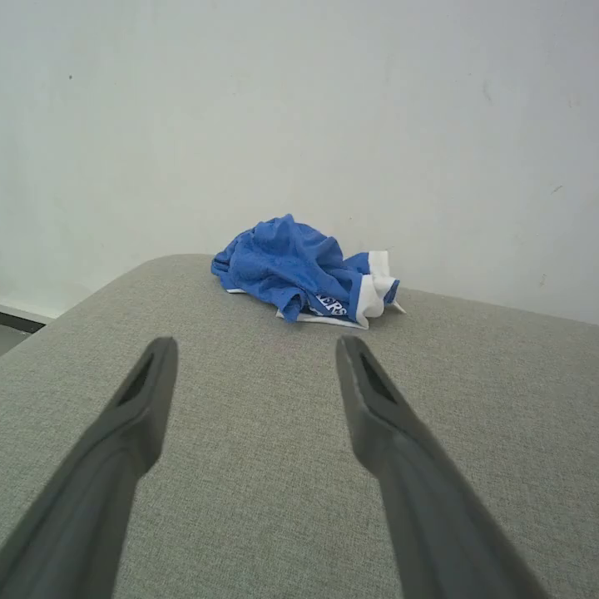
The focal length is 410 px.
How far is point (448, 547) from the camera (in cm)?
5.5
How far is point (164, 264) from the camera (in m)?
0.57
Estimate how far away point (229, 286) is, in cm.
46.5
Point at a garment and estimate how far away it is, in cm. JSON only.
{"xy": [283, 264], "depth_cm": 40.4}
